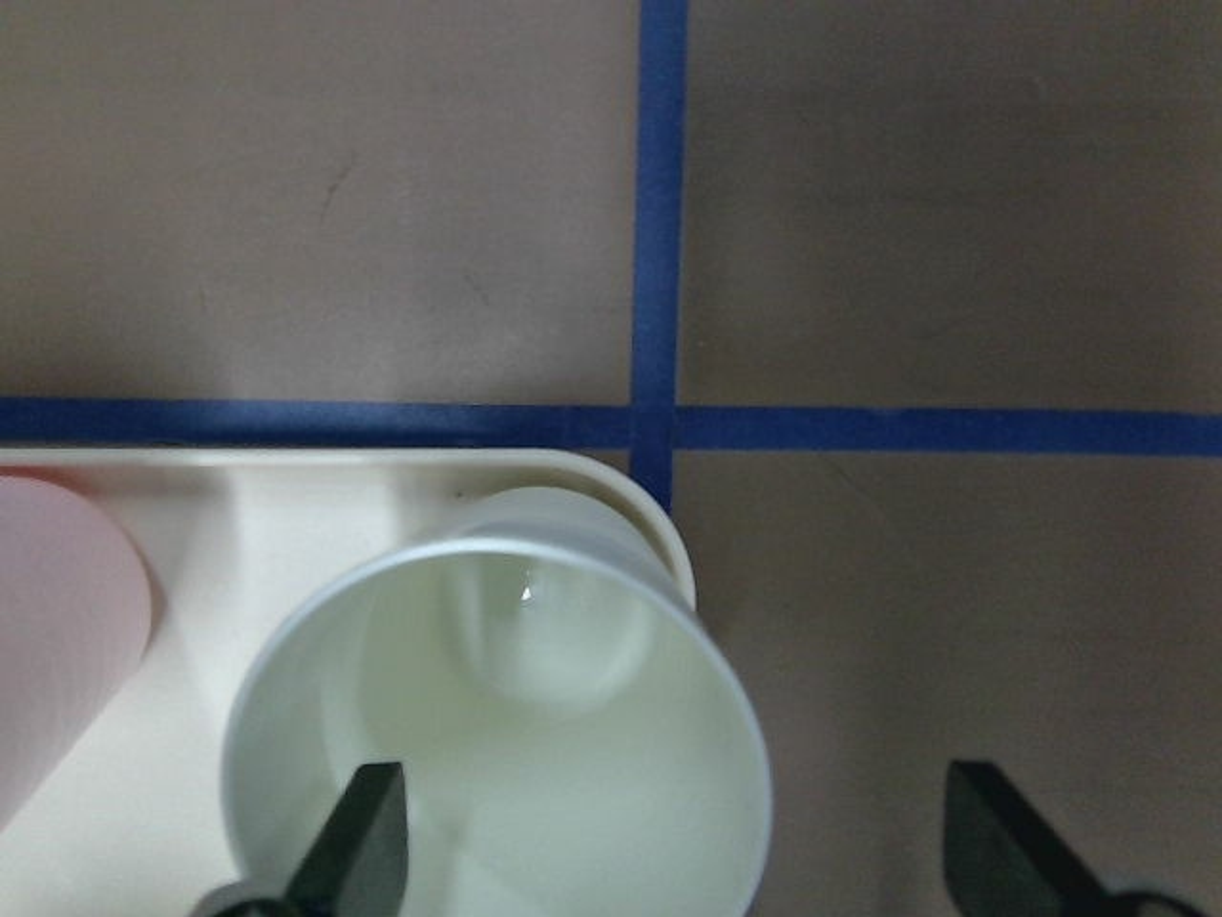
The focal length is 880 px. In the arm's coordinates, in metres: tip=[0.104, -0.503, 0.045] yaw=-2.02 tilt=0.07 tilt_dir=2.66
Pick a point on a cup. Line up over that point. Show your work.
Cup: pixel (497, 746)
Going straight down, the gripper lands at: (684, 779)
Error right in the picture ≈ -0.037 m
Error up in the picture ≈ -0.008 m (as if seen from straight overhead; perspective puts the point's pixel above the landing spot)
Picture right, in the arm's axes = (cos(yaw), sin(yaw)) = (cos(-2.02), sin(-2.02)) = (-0.434, -0.901)
Picture up, in the arm's axes = (-sin(yaw), cos(yaw)) = (0.901, -0.434)
Move = error right × picture right + error up × picture up = -0.037 × (-0.434, -0.901) + (-0.008) × (0.901, -0.434) = (0.009, 0.037) m
New position = tip + move = (0.104, -0.503) + (0.009, 0.037) = (0.113, -0.466) m
Length of the move = √(0.009² + 0.037²) = 0.038 m
Lined up already (within 0.02 m)? 0.038 ≥ 0.02, so no
